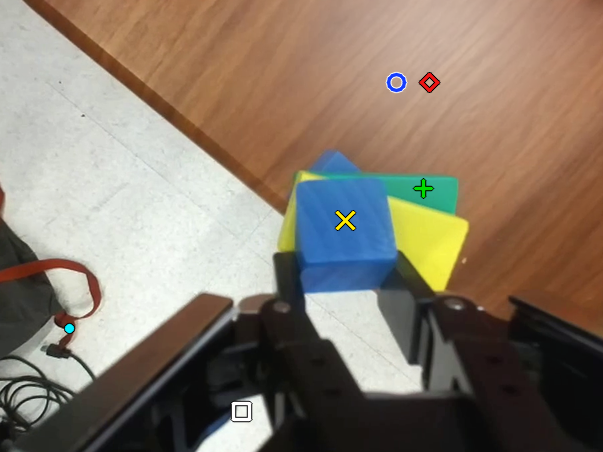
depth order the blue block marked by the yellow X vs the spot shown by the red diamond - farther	The spot shown by the red diamond
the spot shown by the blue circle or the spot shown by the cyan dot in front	The spot shown by the blue circle
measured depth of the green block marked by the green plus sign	17.8 centimeters
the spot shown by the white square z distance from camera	108.0 centimeters
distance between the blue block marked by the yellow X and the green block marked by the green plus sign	3.3 centimeters
